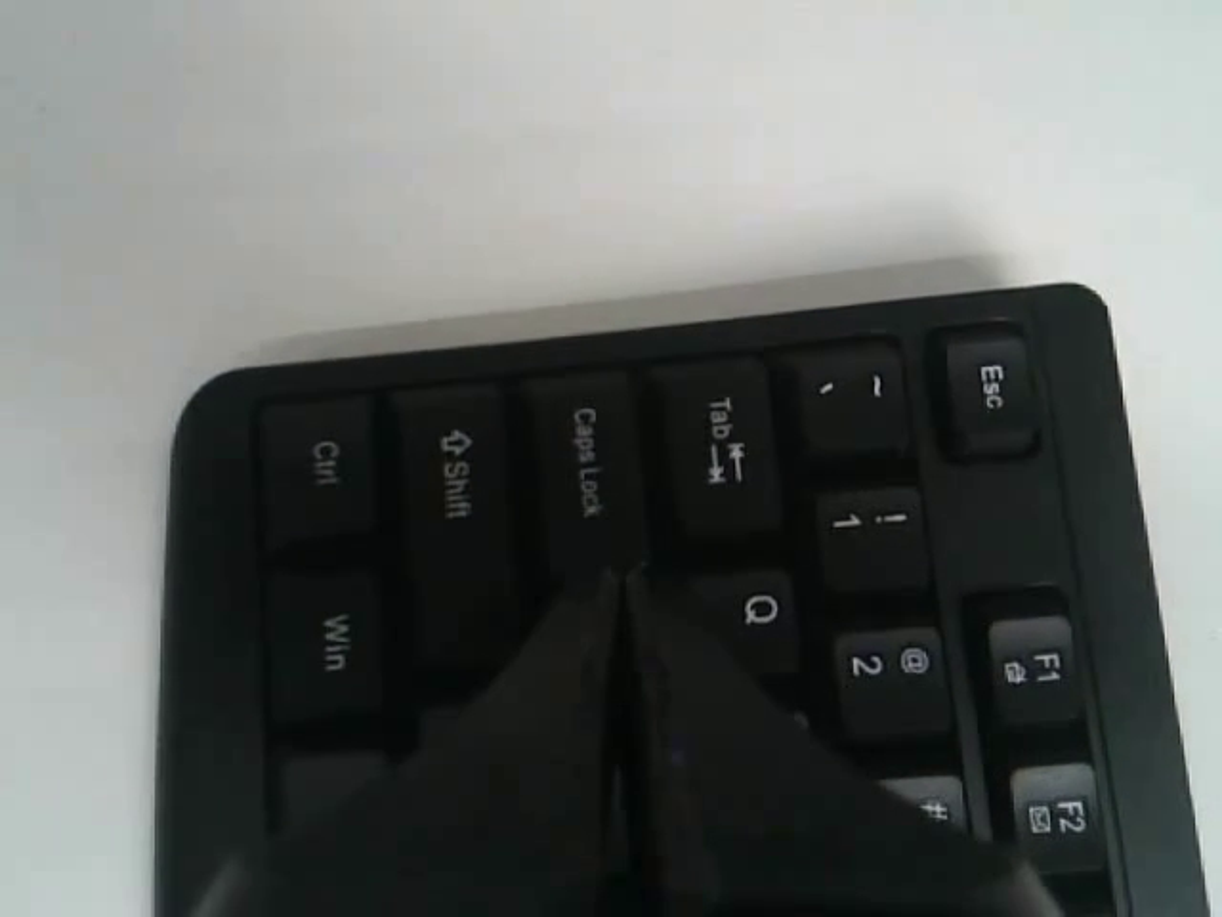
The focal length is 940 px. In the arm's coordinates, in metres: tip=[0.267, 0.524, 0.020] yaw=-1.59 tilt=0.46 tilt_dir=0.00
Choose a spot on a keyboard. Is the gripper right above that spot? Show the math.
Keyboard: pixel (888, 488)
Where the gripper would land: (617, 652)
Gap right in the image ≈ 0.038 m
Gap up in the image ≈ 0.026 m
Image right, in the arm's axes = (cos(yaw), sin(yaw)) = (cos(-1.59), sin(-1.59)) = (-0.019, -1.000)
Image up, in the arm's axes = (-sin(yaw), cos(yaw)) = (1.000, -0.019)
Move = gap right × image right + gap up × image up = 0.038 × (-0.019, -1.000) + 0.026 × (1.000, -0.019) = (0.025, -0.038) m
New position = tip + move = (0.267, 0.524) + (0.025, -0.038) = (0.292, 0.486) m
Length of the move = √(0.025² + (-0.038)²) = 0.045 m
Lined up (within 0.02 m)? 0.045 ≥ 0.02, so no
